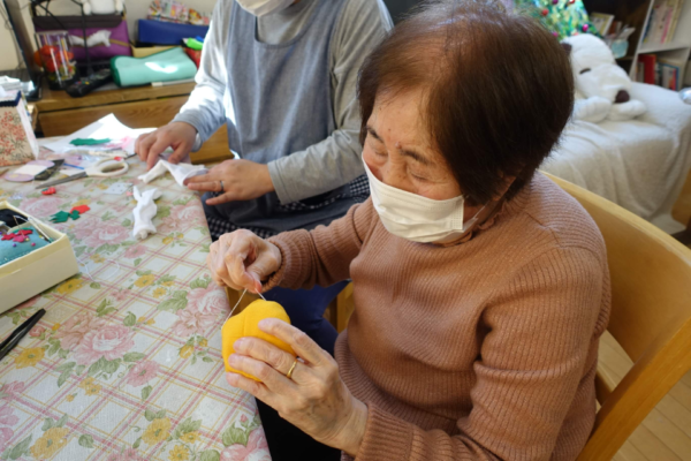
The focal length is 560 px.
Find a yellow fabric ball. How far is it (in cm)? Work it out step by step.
Location: (252, 330)
Edge pixels: (222, 354), (281, 305)
Size in pixels = √((281 - 222)² + (354 - 305)²) = 77 px
Actual size ≈ 7.1 cm
Distance from the camera = focal length · actual size / size in pixels = 560 · 7.1 / 77 = 51.6 cm
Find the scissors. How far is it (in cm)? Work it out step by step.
Location: (93, 172)
Edge pixels: (36, 187), (127, 164)
Size in pixels = √((127 - 36)² + (187 - 164)²) = 94 px
Actual size ≈ 14.0 cm
Distance from the camera = focal length · actual size / size in pixels = 560 · 14.0 / 94 = 83.4 cm
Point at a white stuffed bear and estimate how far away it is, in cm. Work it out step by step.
Location: (599, 82)
Edge pixels: (576, 36), (620, 120)
Size in pixels = √((620 - 576)² + (120 - 36)²) = 95 px
Actual size ≈ 26.6 cm
Distance from the camera = focal length · actual size / size in pixels = 560 · 26.6 / 95 = 156.8 cm
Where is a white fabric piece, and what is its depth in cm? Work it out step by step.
Location: (174, 171)
Edge pixels: (139, 176), (207, 169)
Size in pixels = √((207 - 139)² + (176 - 169)²) = 68 px
Actual size ≈ 10.1 cm
Distance from the camera = focal length · actual size / size in pixels = 560 · 10.1 / 68 = 83.2 cm
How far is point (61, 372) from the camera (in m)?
0.537
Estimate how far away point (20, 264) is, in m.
0.588
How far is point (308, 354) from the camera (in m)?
0.491
